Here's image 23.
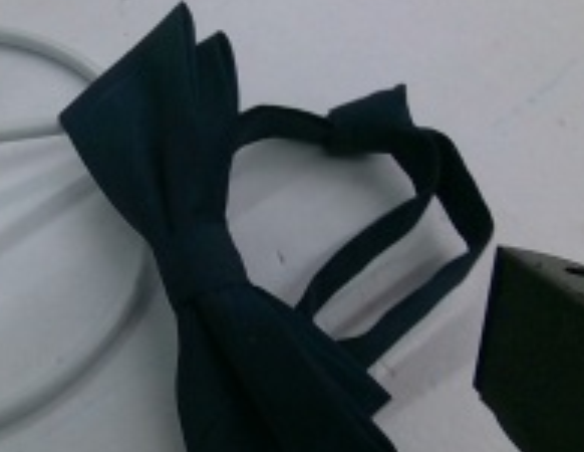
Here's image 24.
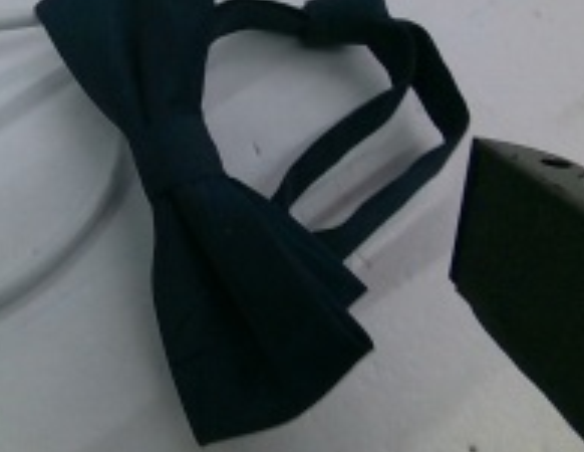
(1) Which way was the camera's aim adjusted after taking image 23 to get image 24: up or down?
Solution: Down.
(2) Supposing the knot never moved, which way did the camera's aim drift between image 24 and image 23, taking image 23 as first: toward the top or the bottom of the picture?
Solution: The bottom.
